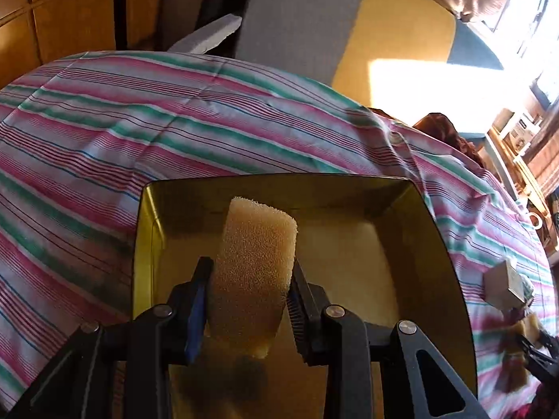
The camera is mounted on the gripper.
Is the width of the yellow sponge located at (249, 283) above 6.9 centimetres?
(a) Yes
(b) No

b

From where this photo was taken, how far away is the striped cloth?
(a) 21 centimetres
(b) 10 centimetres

a

